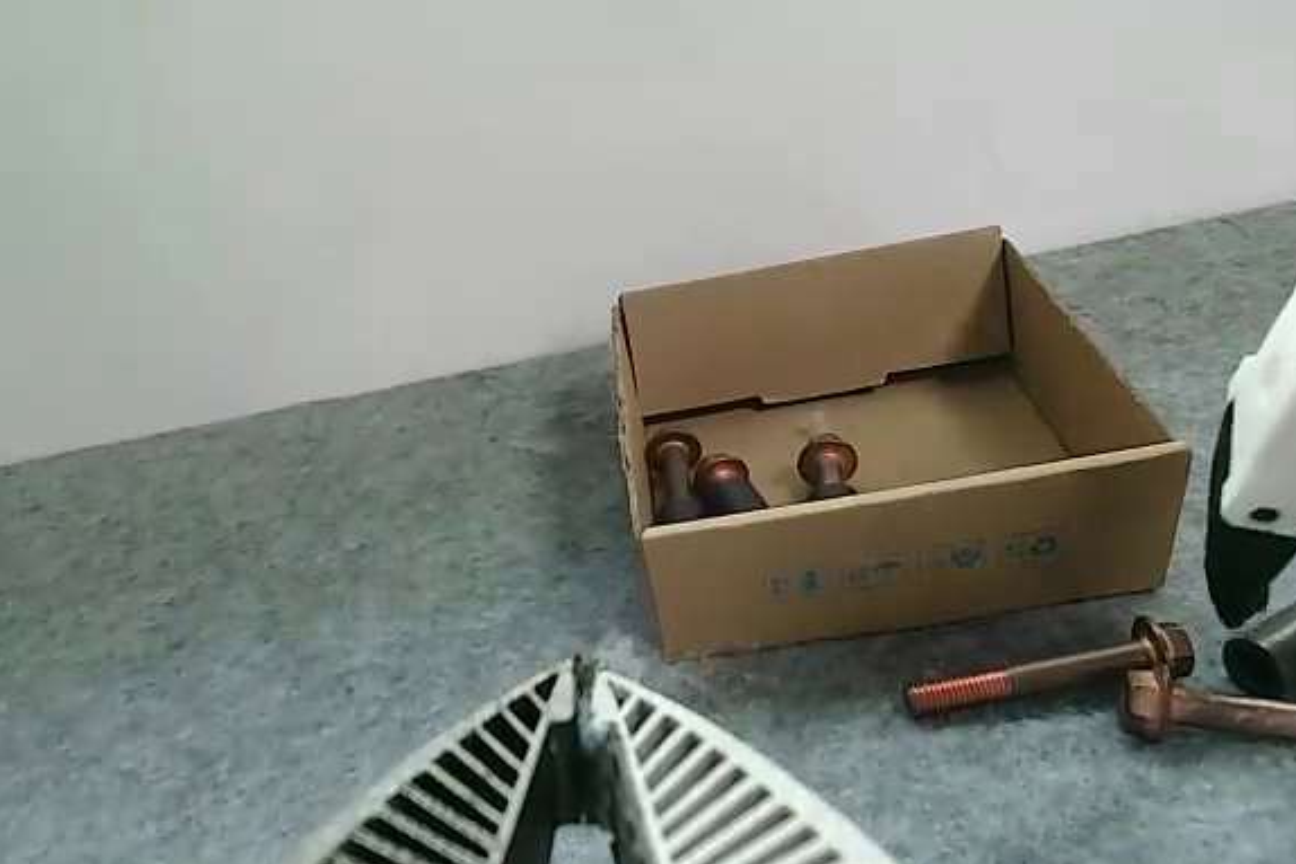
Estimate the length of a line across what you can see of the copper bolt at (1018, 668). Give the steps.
Real span ≈ 7.4 cm
Opposite edges: (908, 686), (1192, 641)
Span in pixels = √((1192 − 908)² + (686 − 641)²) = 288 px
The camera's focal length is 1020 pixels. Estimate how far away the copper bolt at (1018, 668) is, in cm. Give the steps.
Depth = focal length × real span / span in pixels = 1020 × 7.4 / 288 = 26.2 cm
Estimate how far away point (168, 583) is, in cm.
38.3
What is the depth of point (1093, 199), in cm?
47.9
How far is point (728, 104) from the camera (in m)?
0.429
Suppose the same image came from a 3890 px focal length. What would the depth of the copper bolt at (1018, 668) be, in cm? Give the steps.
Depth = focal length × real span / span in pixels = 3890 × 7.4 / 288 = 100.0 cm
